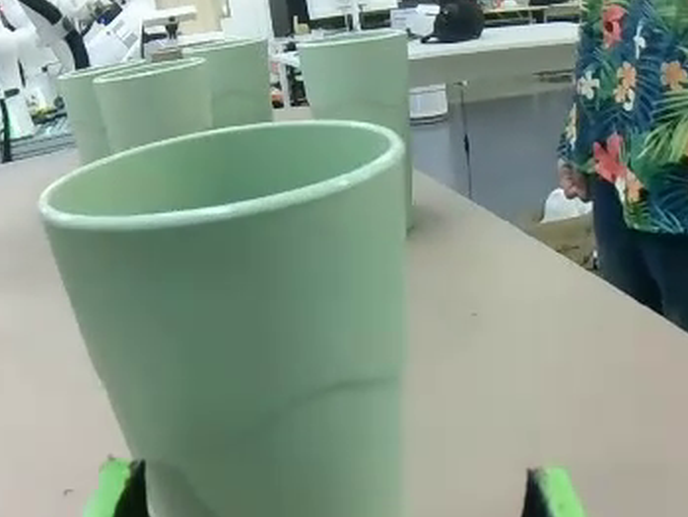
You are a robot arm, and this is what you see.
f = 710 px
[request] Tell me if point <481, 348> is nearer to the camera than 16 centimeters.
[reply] nope
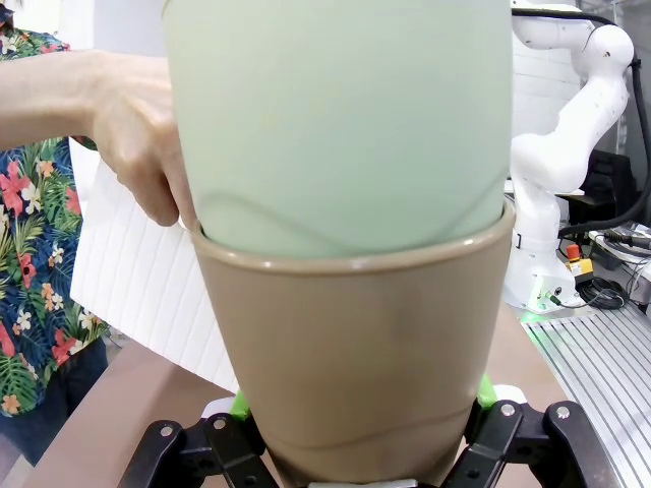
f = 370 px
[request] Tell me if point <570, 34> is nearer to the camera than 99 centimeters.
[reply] yep
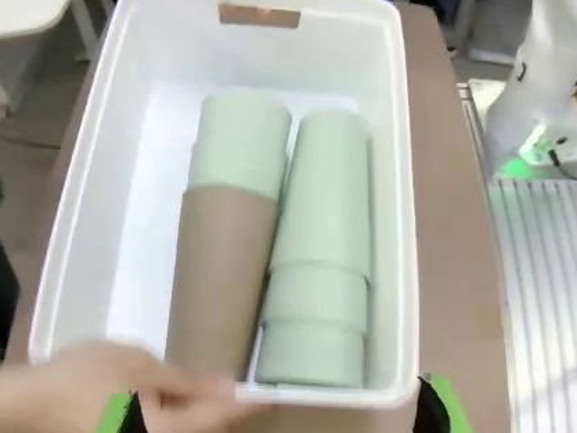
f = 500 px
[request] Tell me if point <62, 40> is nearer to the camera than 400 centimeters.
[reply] yep
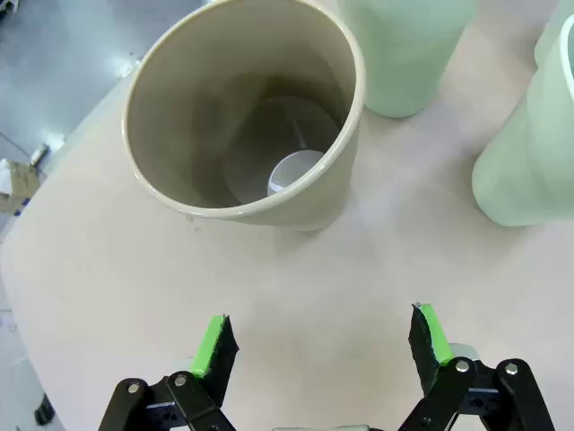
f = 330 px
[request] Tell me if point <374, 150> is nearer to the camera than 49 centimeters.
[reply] yep
